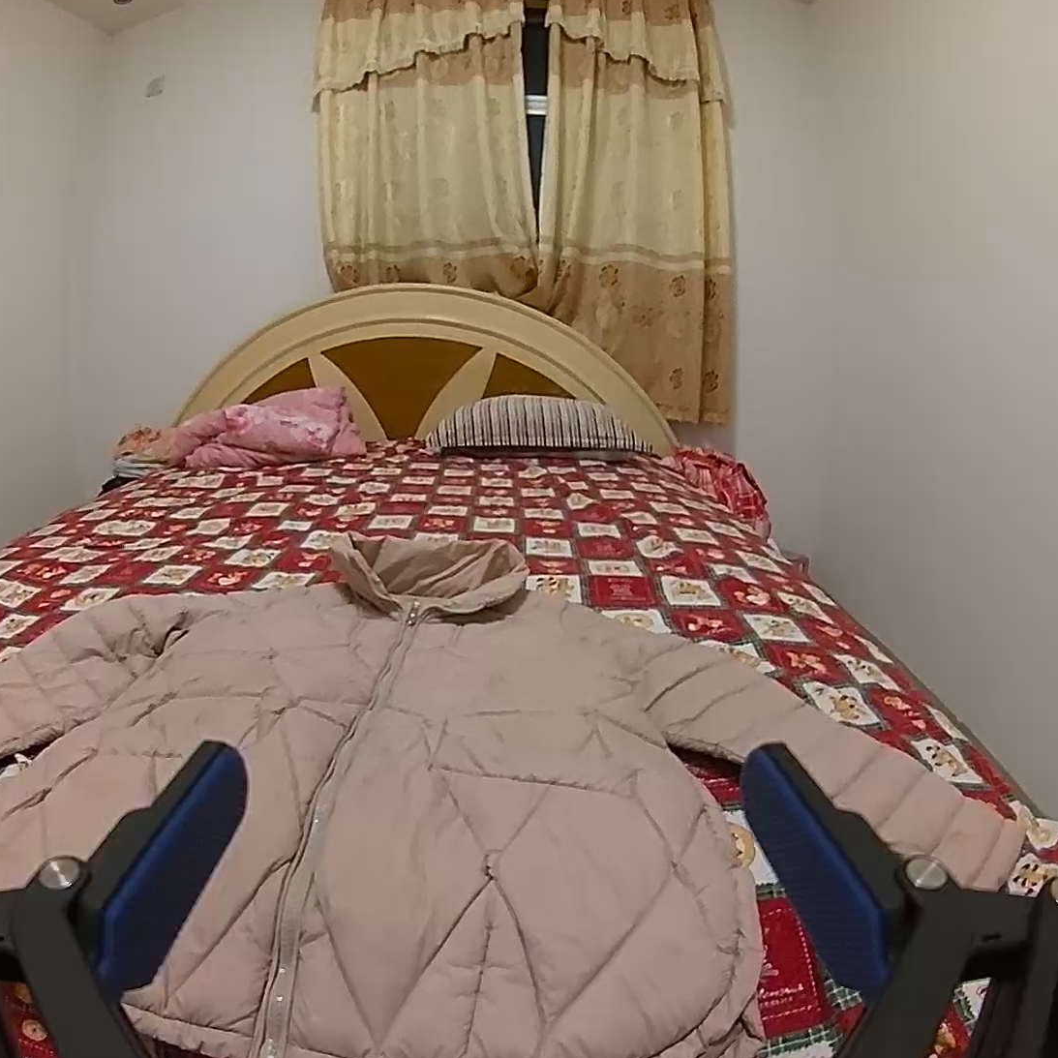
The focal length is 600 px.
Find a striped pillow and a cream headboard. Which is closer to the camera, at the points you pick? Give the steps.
Striped pillow: at (514, 422), depth ≈ 165.4 cm
Cream headboard: at (411, 352), depth ≈ 191.6 cm
Depths: 165.4 < 191.6
Closer to the camera: striped pillow
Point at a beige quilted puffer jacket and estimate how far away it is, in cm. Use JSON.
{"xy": [476, 881], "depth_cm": 28.6}
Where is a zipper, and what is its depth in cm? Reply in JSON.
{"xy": [272, 1025], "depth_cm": 21.0}
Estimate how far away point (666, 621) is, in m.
0.693
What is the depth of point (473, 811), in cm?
33.2
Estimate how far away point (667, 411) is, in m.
1.935
